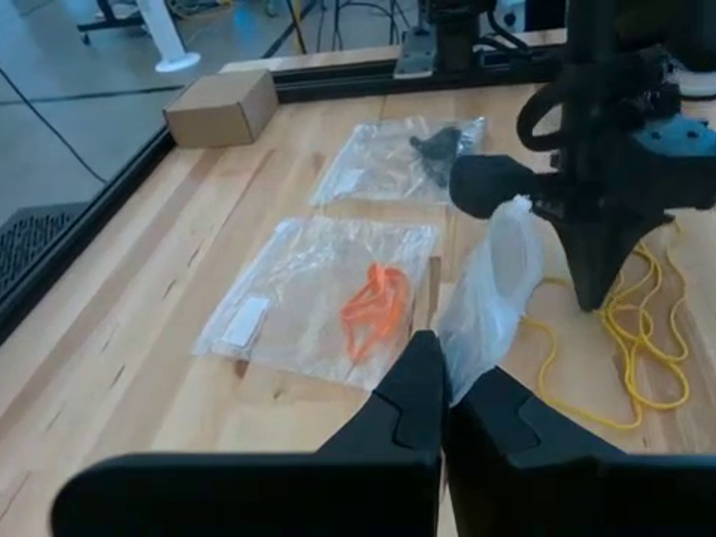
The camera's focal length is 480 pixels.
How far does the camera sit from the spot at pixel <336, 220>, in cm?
45.9
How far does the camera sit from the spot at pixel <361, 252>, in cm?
41.6
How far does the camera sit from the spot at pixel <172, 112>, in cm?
60.3
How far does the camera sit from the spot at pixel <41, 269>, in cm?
46.2
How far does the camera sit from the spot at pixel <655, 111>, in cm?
25.2
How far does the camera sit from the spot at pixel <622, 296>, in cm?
33.0
